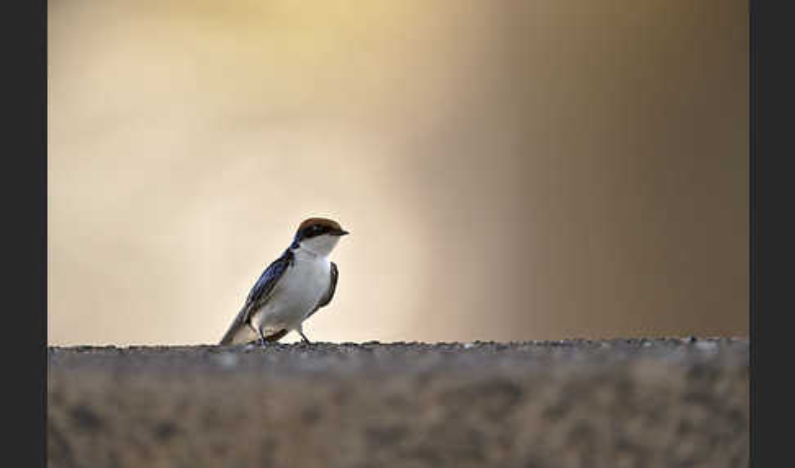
Identify whichever of the bird located at (290, 287) and the point at (522, 395) lies farther from the camera.
bird located at (290, 287)
Could you tell me how far apart the bird located at (290, 287) and the point at (522, 395) really are? Report lengths in centimeters. Number only.
52.8
What's the distance to the point at (251, 401) from the camera position? Report lengths in centimeters. Number only.
64.9
Could you work out the distance between the point at (251, 401) and the point at (146, 387)? Report lengths in centimeters. Number only.
4.5
